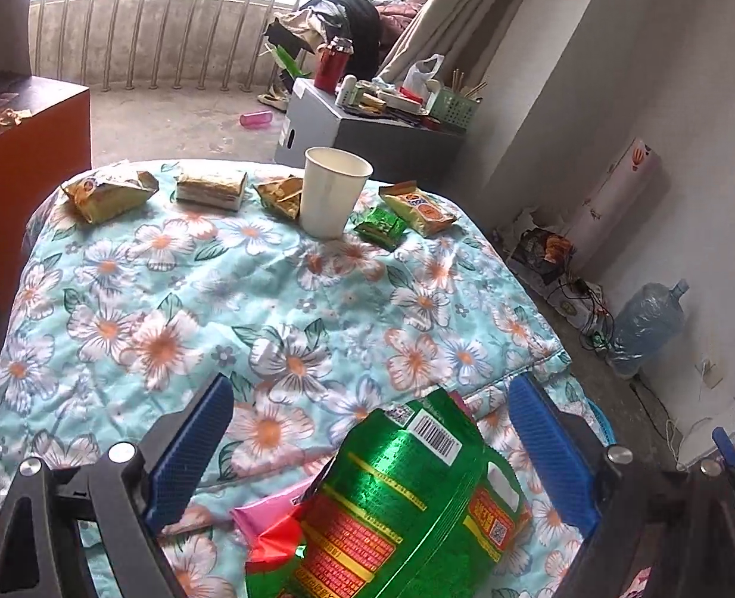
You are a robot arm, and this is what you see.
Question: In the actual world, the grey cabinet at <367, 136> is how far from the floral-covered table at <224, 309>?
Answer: 88.2 centimetres.

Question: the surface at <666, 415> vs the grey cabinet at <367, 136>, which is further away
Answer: The surface at <666, 415>.

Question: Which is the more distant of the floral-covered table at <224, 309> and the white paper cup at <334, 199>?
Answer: The white paper cup.

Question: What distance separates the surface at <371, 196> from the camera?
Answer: 49.1 centimetres.

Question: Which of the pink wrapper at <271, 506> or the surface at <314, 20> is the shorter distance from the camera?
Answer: The pink wrapper at <271, 506>.

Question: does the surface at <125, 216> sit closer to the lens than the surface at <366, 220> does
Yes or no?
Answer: Yes.

